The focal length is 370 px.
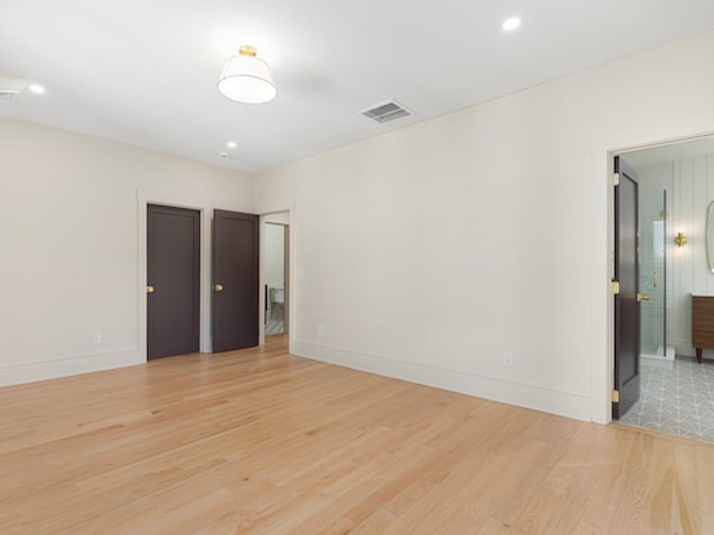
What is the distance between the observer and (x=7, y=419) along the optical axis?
2846 millimetres

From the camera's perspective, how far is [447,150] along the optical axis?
153 inches

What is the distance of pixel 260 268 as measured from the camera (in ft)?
19.9

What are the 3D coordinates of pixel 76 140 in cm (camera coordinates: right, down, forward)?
(-336, -152, 430)

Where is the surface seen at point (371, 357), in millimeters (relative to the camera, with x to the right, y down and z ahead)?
(166, 1103, 4478)

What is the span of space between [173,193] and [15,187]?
67.3 inches

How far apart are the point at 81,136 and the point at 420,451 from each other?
16.6 feet

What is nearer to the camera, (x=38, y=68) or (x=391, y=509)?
(x=391, y=509)

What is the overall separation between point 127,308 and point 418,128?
4.26m

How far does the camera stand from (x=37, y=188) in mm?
4013

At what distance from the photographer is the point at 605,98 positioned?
118 inches

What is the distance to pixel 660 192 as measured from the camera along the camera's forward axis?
548cm

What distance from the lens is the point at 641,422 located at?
3047 mm

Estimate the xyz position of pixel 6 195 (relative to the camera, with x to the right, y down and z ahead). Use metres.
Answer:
(-3.77, -0.77, 3.80)

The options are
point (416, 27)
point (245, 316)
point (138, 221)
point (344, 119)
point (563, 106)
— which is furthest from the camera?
point (245, 316)

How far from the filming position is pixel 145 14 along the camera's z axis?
7.64 ft

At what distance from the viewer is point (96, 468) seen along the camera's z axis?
7.02 ft

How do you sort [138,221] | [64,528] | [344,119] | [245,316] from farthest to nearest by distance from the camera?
[245,316], [138,221], [344,119], [64,528]

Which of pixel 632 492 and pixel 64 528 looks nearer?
pixel 64 528

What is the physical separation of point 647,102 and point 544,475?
107 inches

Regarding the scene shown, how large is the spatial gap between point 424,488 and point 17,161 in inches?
200

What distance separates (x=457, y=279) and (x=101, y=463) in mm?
3246

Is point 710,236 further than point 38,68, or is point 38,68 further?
point 710,236
